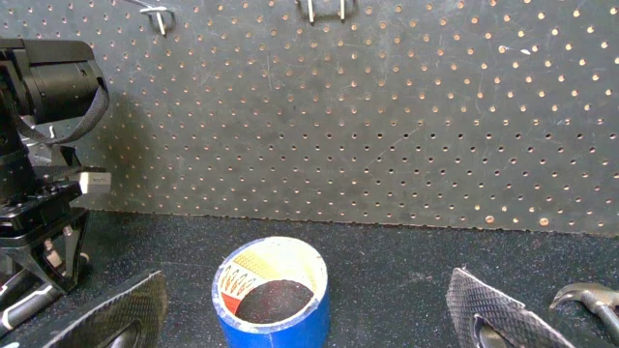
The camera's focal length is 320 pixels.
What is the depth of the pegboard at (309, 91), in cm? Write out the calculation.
Physical size ~ 20.8 cm
Opposite edges: (309, 23), (309, 218)
Apparent size = 218 - 23 = 195 px
Depth = focal length * physical size / apparent size = 320 * 20.8 / 195 = 34.1 cm
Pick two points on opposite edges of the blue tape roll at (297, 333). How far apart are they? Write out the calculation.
Physical size ~ 8.2 cm
Opposite edges: (212, 292), (328, 292)
Apparent size = 328 - 212 = 116 px
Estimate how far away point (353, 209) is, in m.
0.36
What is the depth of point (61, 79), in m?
0.28
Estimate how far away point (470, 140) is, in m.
0.31
